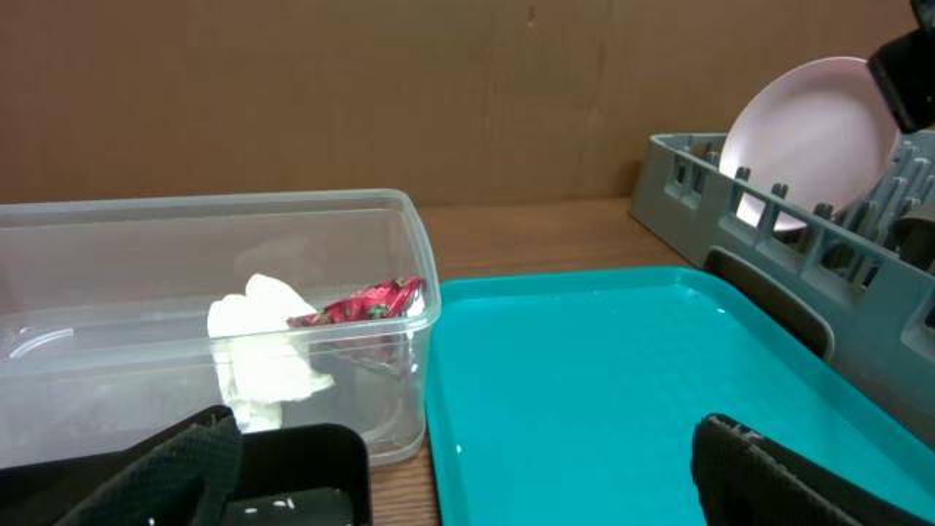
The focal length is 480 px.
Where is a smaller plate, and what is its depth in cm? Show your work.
Location: (813, 138)
Opposite edges: (754, 99), (890, 159)
Apparent size = √((890 − 754)² + (159 − 99)²) = 149 px
True size ≈ 15.9 cm
Distance = focal length × true size / apparent size = 480 × 15.9 / 149 = 51.2 cm
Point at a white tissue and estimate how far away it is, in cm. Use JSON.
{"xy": [268, 377], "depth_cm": 23.6}
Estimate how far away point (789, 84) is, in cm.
51.8
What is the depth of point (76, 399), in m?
0.22
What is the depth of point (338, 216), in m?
0.38
